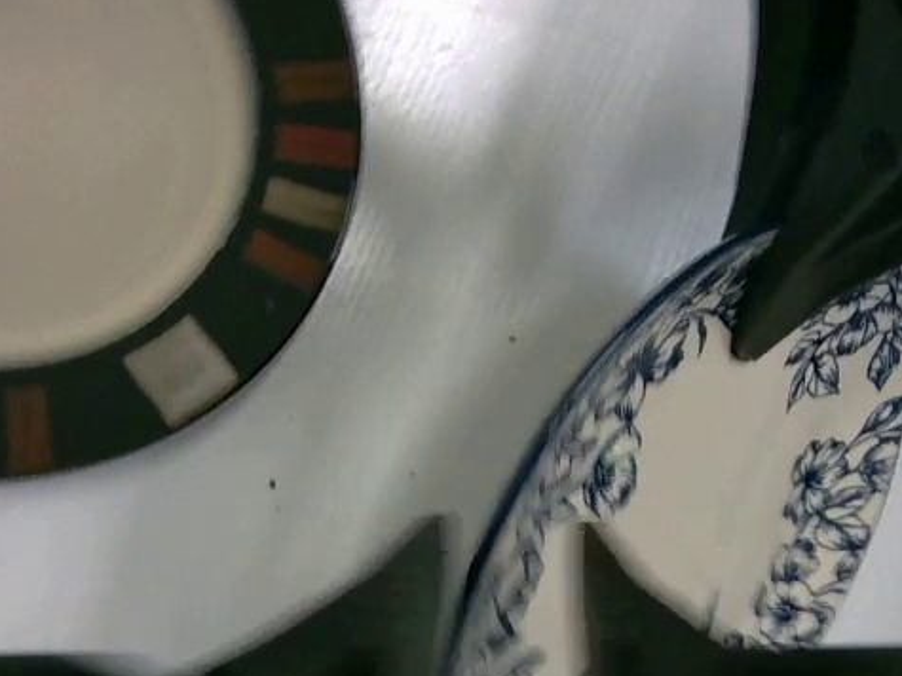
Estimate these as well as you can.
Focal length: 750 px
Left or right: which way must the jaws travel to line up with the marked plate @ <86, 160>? For the marked plate @ <86, 160>, it's left.
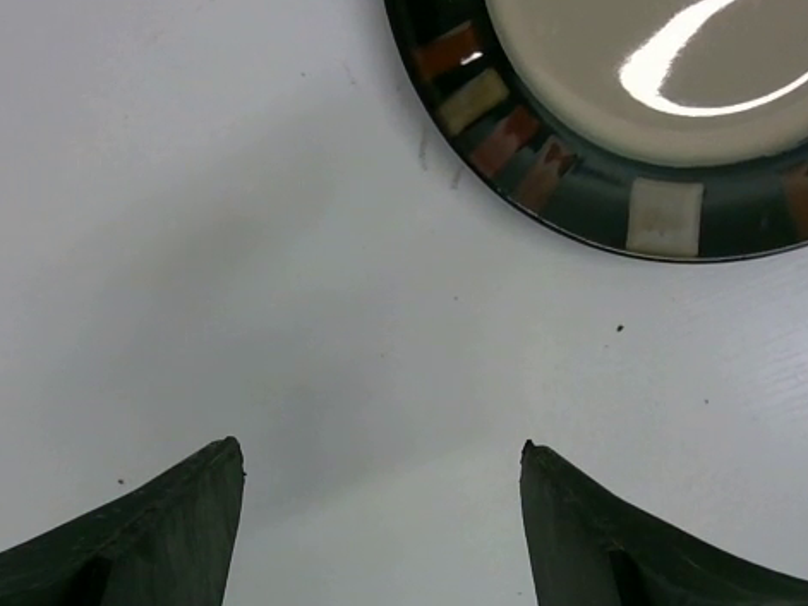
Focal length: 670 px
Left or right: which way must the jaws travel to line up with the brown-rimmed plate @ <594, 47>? For the brown-rimmed plate @ <594, 47>, it's right.
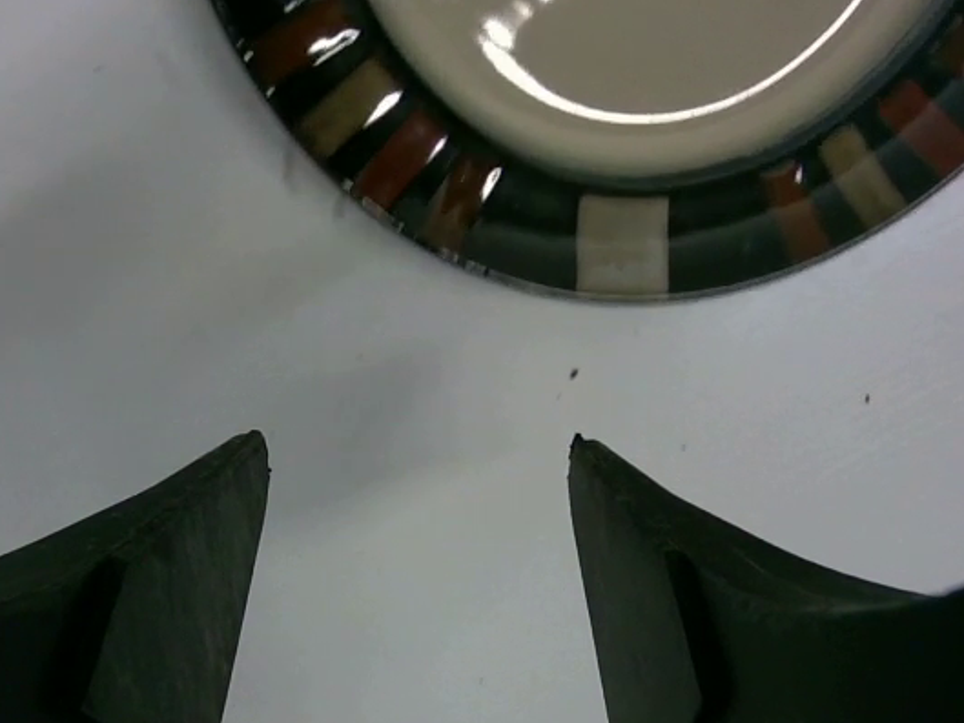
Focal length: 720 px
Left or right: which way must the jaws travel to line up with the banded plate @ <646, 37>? For the banded plate @ <646, 37>, it's right.
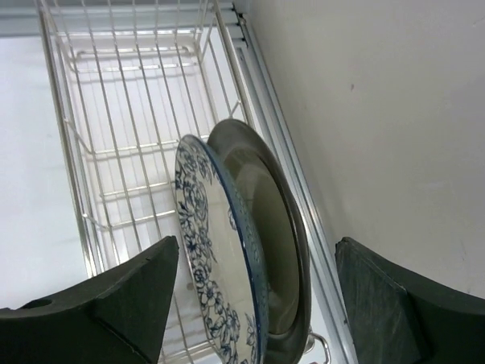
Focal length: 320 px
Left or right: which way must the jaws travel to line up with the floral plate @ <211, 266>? For the floral plate @ <211, 266>, it's left.
